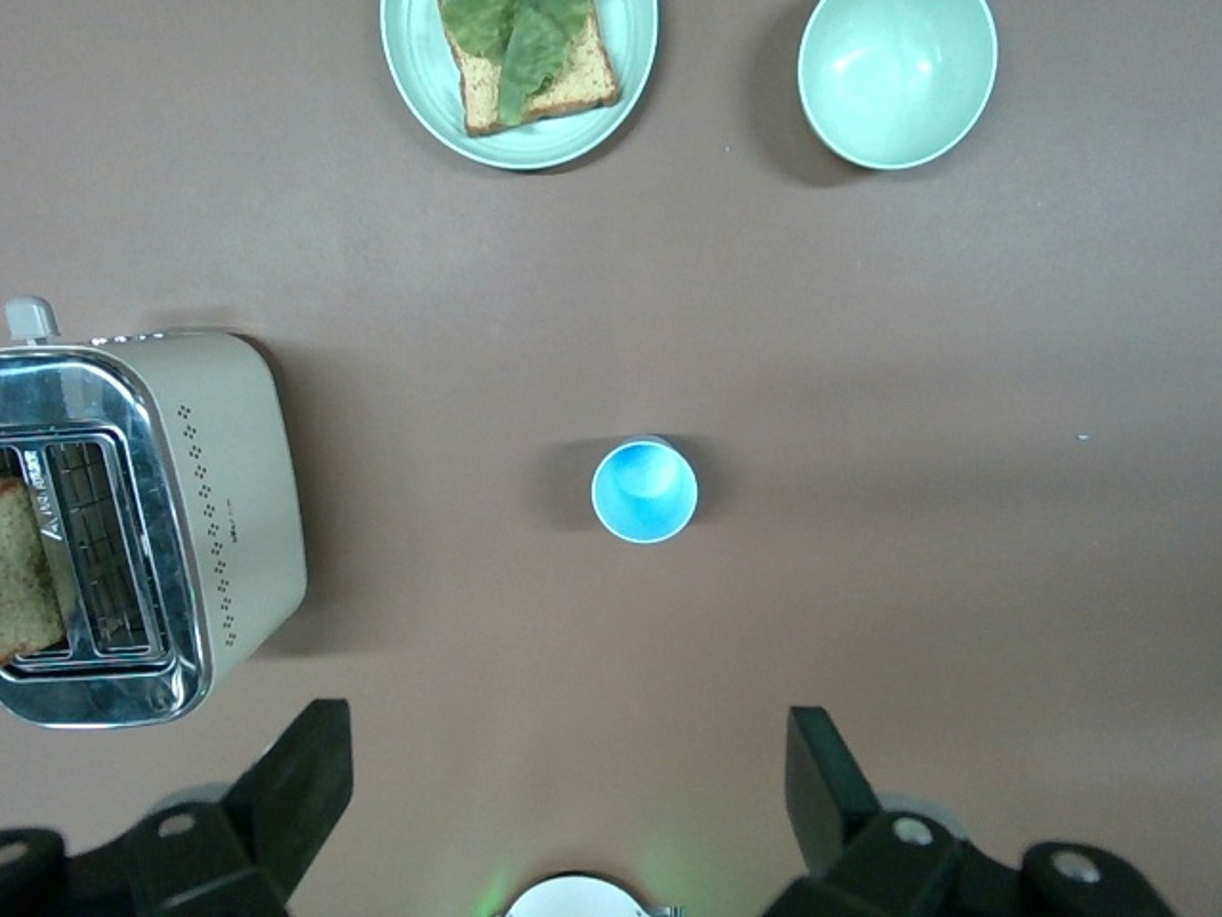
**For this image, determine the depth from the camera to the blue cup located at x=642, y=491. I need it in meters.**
Roughly 0.619m from the viewpoint.

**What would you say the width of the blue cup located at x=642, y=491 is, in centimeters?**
Approximately 8.3cm.

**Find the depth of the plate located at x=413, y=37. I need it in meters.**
It's roughly 0.536m from the lens.

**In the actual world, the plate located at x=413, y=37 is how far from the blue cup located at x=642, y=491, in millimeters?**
The distance is about 384mm.

